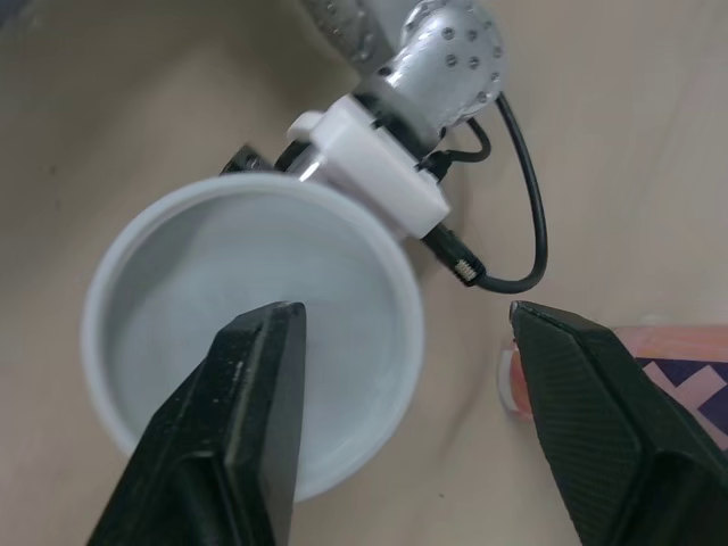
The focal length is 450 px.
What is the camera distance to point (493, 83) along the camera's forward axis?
0.21 meters

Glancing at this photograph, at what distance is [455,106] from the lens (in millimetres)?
198

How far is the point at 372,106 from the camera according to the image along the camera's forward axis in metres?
0.19

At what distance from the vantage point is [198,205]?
0.09 metres

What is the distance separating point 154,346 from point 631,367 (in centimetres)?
9.1

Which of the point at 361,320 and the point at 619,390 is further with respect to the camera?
the point at 361,320

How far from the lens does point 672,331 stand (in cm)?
21.3

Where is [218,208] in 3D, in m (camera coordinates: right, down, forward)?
(-0.032, -0.014, 0.096)

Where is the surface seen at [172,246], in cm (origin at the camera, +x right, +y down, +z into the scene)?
(-4.1, -0.6, 9.4)

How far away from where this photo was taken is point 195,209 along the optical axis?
93mm

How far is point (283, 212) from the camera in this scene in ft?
0.34

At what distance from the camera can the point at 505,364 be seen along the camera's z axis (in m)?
0.28

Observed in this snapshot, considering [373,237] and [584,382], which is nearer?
[584,382]

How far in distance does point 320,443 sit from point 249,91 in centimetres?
20.0

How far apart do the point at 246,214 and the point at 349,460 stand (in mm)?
59

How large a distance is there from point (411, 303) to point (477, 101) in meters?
0.14

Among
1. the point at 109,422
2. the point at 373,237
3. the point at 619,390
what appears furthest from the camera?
the point at 373,237
